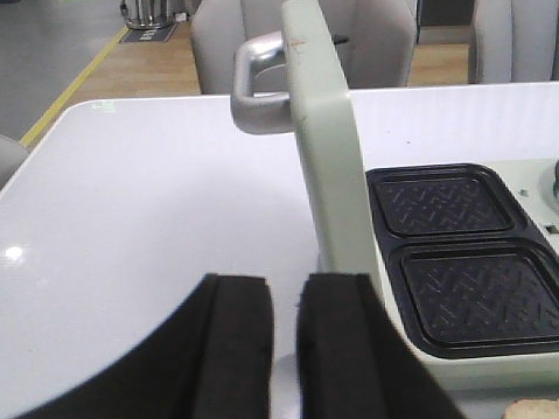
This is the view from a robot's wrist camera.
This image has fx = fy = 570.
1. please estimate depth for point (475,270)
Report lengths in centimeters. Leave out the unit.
45.1
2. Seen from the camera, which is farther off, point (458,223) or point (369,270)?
point (458,223)
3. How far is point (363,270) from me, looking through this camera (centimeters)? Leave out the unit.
32.5
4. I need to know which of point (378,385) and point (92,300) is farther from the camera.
point (92,300)
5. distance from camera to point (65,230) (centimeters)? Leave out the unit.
61.9
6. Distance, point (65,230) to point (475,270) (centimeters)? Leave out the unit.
41.6
